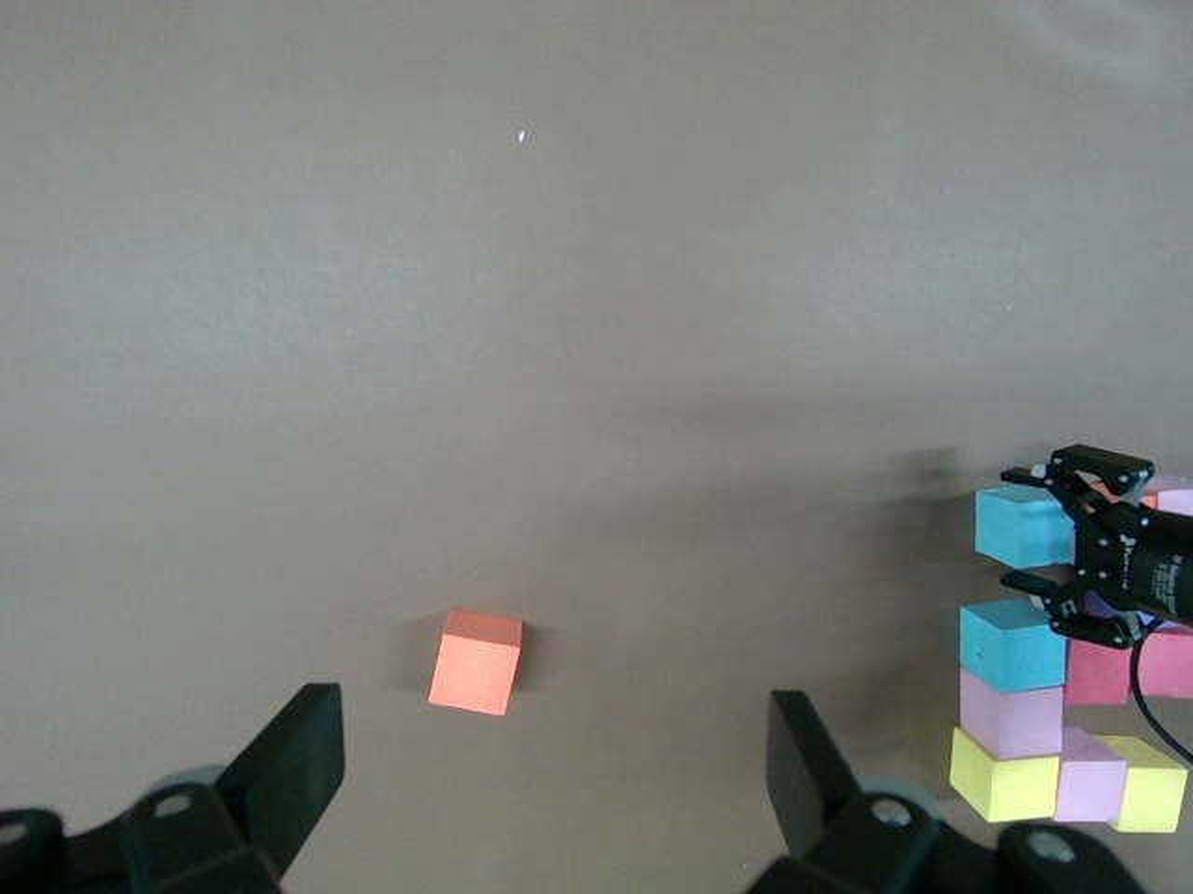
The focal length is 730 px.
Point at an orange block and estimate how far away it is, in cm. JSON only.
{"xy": [481, 643], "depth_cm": 57.3}
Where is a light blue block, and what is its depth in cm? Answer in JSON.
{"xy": [1013, 650], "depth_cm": 61.8}
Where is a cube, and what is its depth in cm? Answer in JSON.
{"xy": [1003, 790], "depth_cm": 63.4}
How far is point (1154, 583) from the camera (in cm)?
44.5
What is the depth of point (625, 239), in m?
0.590
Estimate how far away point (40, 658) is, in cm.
59.7
